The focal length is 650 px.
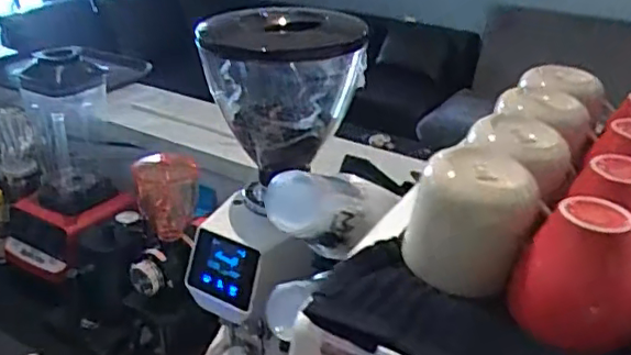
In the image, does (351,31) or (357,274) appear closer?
(357,274)

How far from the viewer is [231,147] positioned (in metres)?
1.25

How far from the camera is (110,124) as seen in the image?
1.28 metres

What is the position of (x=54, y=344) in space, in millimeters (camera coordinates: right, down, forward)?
(-457, 292, 1140)

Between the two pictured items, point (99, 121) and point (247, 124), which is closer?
point (247, 124)

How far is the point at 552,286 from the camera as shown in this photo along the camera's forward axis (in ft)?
1.43

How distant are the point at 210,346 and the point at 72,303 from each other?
303mm

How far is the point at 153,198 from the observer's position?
1014 millimetres

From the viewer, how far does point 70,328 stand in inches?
44.91

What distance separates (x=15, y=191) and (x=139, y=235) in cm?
38.7

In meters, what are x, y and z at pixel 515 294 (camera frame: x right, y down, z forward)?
(0.136, 0.079, 0.445)

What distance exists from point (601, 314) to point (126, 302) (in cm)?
83.4

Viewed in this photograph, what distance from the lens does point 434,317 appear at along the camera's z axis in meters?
0.42

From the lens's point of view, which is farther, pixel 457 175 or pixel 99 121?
pixel 99 121

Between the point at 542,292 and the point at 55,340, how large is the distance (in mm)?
954

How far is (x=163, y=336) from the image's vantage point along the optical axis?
1065 millimetres

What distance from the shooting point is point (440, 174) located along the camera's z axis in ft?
1.55

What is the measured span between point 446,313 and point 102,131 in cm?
103.2

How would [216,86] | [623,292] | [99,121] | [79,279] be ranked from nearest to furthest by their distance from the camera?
[623,292] → [216,86] → [79,279] → [99,121]

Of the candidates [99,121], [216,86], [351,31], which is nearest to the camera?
[351,31]

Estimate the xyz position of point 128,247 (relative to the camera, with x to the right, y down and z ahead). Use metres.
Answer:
(-0.320, 0.120, 1.111)

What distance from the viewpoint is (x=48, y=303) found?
1163mm

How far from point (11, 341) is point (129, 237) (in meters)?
0.25
